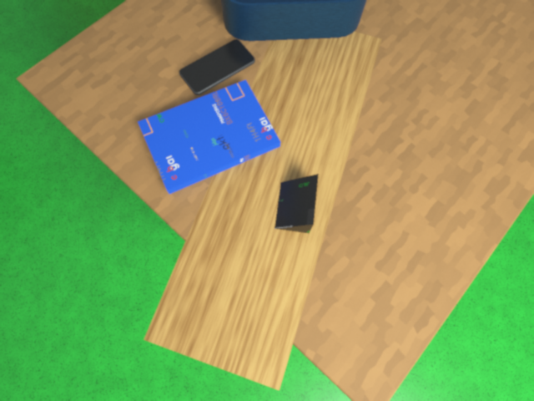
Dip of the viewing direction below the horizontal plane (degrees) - 70°
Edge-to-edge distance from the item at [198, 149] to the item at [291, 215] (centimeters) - 6.3 centimetres
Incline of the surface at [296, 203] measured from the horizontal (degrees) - 43°
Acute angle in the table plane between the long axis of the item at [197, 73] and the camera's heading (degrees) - 51°
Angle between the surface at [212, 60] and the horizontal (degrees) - 0°
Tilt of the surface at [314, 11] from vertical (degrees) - 0°
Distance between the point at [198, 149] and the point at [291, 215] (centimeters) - 20.1 centimetres
